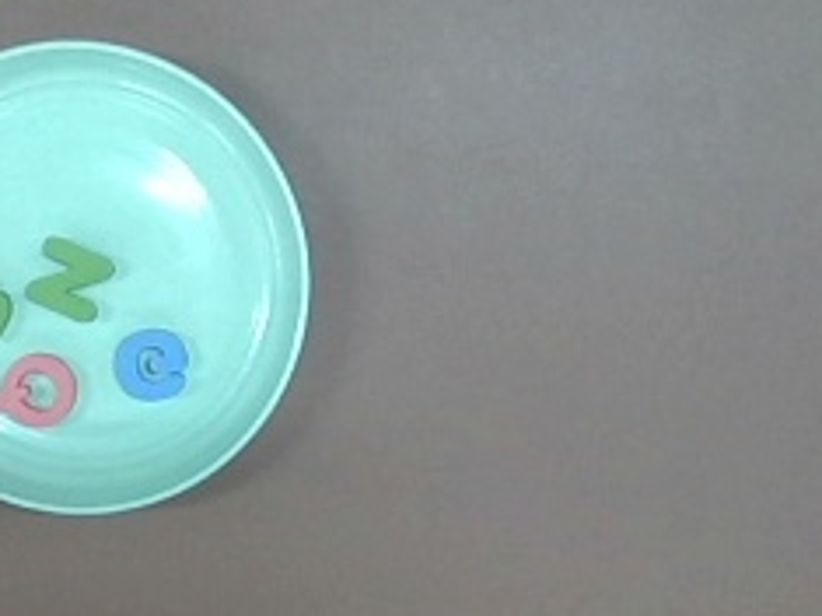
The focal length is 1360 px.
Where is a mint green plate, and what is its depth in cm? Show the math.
Position in the image: (75, 236)
Edges: (76, 43), (76, 512)
Size in the image = 512 - 43 = 469 px
True size: about 19.8 cm
Distance = focal length * true size / size in the image = 1360 * 19.8 / 469 = 57.4 cm
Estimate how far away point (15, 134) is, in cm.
58.3
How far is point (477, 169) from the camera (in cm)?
58.3
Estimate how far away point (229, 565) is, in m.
0.621
